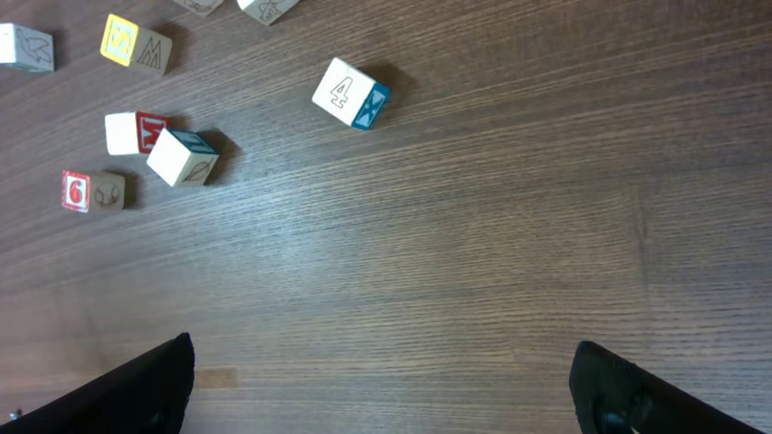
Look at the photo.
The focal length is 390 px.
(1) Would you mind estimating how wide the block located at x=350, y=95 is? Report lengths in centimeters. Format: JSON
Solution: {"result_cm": 4.0}
